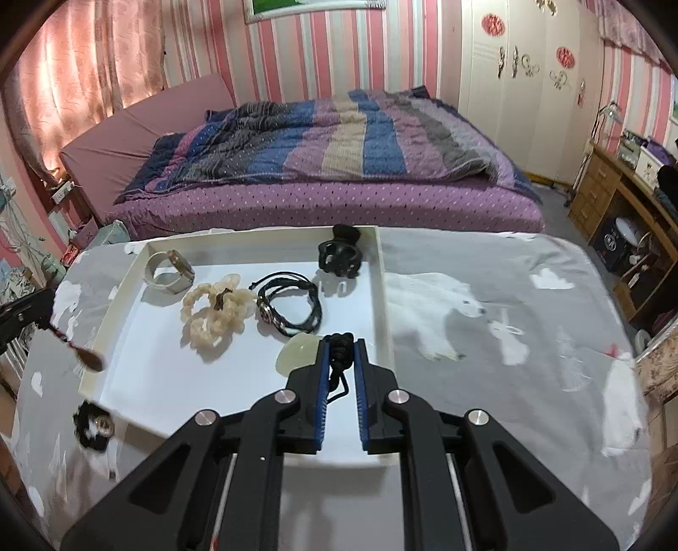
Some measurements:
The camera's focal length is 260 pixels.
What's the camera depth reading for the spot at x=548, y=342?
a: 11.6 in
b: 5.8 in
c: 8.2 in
c: 8.2 in
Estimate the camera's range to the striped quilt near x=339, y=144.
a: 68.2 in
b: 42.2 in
b: 42.2 in
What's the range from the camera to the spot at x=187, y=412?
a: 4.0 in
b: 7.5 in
b: 7.5 in
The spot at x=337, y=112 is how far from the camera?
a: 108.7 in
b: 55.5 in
b: 55.5 in
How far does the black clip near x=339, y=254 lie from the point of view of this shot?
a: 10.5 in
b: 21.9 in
a: 10.5 in
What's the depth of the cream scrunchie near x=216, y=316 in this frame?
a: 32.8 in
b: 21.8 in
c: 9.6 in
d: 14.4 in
c: 9.6 in
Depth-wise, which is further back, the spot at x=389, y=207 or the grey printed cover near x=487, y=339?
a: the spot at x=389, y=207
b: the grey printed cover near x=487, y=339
a: the spot at x=389, y=207
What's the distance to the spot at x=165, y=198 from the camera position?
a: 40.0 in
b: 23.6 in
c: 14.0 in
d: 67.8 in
a: 40.0 in
